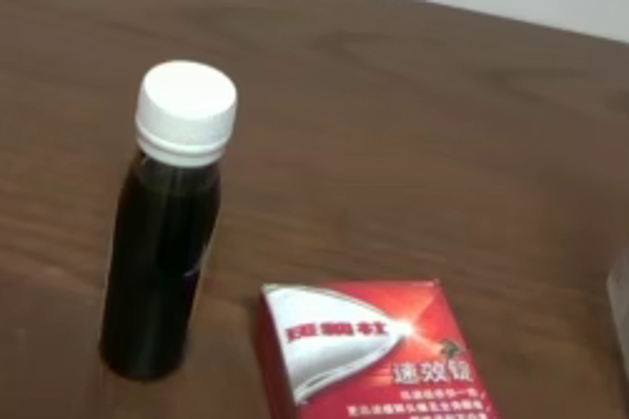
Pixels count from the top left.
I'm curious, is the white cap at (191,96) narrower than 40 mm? Yep
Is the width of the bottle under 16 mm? Nope
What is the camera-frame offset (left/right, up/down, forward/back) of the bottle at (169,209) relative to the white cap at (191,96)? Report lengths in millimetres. 8 mm left; 35 mm down; 12 mm forward
